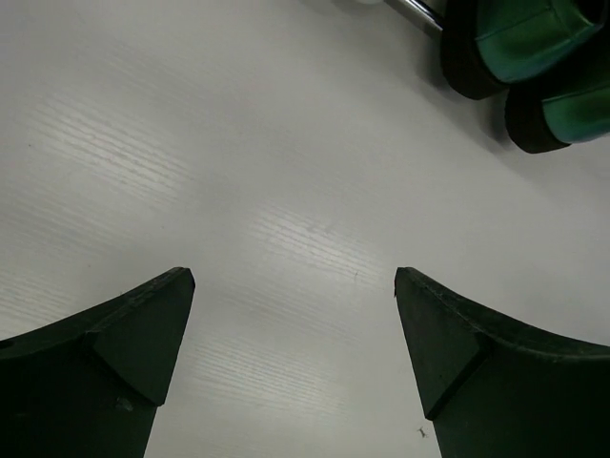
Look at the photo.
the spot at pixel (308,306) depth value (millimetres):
316
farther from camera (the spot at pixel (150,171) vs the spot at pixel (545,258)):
spot at pixel (545,258)
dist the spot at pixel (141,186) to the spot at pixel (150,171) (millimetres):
12
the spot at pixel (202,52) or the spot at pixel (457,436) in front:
spot at pixel (457,436)
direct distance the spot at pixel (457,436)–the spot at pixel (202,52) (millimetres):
283
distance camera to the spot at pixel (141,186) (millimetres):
259
